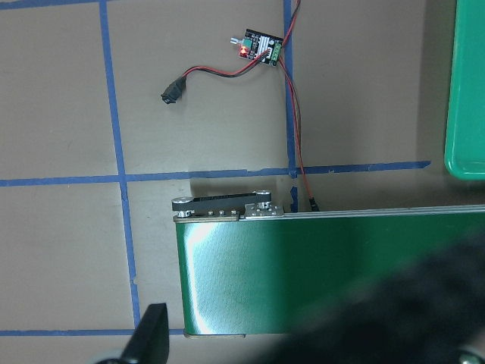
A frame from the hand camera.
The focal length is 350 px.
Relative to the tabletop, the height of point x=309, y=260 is 0.073 m.
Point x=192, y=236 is 0.073 m above the tabletop.
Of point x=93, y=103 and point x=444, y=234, point x=93, y=103 is lower.
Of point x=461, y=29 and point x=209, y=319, point x=209, y=319 is higher.
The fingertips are 0.335 m off the tabletop.
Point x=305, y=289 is 0.074 m above the tabletop.
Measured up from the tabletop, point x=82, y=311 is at 0.000 m.
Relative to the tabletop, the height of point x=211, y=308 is 0.073 m.
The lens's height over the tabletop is 0.484 m.
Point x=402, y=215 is 0.073 m above the tabletop.
